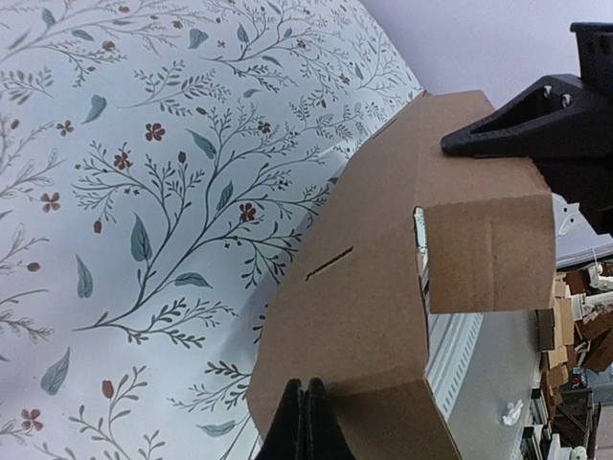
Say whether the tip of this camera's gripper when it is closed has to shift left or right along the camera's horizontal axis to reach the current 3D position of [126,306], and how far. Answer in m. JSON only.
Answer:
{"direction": "left", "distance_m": 0.110}

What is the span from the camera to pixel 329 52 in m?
0.406

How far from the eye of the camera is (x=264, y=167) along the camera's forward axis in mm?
279

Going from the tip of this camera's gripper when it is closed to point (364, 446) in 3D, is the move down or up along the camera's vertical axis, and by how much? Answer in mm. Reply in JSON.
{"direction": "down", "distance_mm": 20}

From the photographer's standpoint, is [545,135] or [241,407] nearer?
[545,135]

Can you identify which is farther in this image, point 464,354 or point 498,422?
point 498,422

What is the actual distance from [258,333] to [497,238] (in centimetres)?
18.2

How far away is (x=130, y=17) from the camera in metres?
0.228

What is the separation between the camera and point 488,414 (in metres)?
0.416

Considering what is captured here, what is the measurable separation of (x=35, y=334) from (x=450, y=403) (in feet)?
1.452

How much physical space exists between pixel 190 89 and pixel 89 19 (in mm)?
119

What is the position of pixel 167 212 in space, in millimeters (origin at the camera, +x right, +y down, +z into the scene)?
(-95, -9, 213)

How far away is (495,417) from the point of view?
43.5 centimetres

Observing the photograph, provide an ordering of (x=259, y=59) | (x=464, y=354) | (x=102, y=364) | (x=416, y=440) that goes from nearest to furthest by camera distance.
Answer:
1. (x=416, y=440)
2. (x=102, y=364)
3. (x=259, y=59)
4. (x=464, y=354)

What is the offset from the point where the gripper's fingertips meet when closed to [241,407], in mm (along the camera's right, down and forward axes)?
(-44, 76, 110)

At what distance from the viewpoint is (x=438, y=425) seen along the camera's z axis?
75 mm

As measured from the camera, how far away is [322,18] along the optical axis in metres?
0.429

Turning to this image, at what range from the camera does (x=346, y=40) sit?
0.450 m

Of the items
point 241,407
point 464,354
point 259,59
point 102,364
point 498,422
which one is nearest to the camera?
point 102,364

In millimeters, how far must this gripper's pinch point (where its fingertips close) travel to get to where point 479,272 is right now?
70

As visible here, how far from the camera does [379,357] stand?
87mm

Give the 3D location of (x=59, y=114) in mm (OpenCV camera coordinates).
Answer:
(-171, -77, 176)

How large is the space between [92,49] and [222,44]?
0.434ft

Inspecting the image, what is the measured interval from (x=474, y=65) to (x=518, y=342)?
1.946ft

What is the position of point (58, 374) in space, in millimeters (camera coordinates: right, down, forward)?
(-141, 86, 138)

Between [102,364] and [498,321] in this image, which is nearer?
[102,364]

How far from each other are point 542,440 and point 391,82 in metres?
0.973
